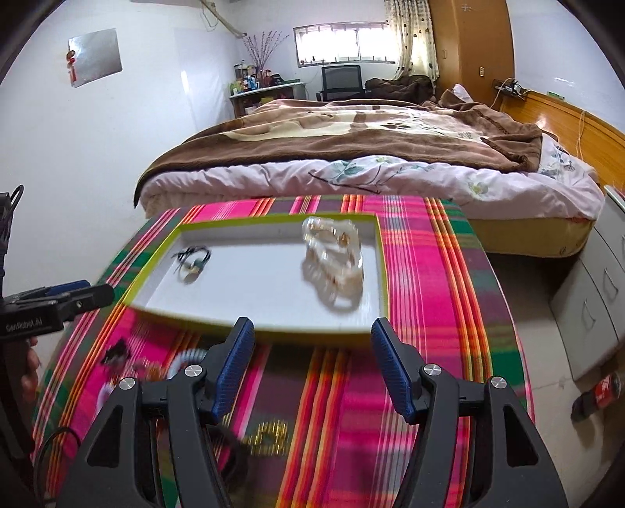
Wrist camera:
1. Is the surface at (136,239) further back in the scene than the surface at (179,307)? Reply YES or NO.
YES
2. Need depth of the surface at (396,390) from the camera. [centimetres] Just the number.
7.5
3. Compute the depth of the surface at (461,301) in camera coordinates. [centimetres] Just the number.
20.2
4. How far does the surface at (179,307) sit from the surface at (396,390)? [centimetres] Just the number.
24.2
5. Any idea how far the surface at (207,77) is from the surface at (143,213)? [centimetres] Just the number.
147.9
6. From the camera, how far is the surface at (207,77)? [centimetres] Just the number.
163.1
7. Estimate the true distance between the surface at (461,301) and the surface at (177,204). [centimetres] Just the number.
83.3
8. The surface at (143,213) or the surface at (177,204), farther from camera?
surface at (143,213)
